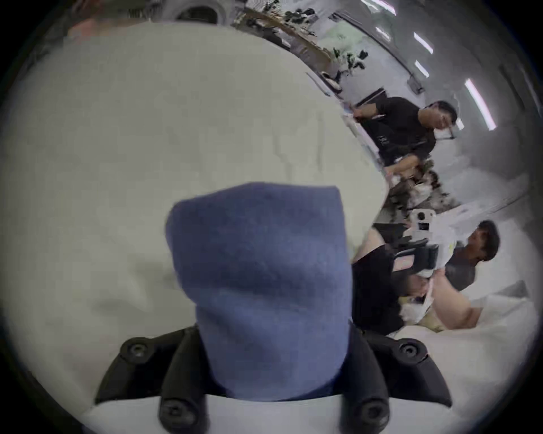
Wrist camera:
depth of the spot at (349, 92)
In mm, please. Roughly 3184 millimetres.
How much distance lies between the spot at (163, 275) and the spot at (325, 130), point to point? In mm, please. About 503 millimetres apart.
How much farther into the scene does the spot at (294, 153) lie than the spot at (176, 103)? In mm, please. Around 116 millimetres, I think.
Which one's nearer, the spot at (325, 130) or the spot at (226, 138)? The closer one is the spot at (226, 138).
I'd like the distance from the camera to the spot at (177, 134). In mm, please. Approximately 158 millimetres.
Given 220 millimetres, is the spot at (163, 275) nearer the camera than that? Yes.
